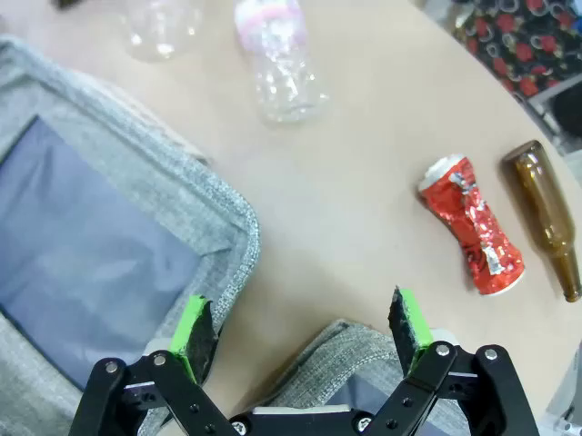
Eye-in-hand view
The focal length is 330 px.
- range to the crushed red can at (471, 226): 10 inches
- point-to-point distance the crushed red can at (471, 226)–the spot at pixel (105, 260): 12 inches
- camera depth of the spot at pixel (227, 132): 10 inches
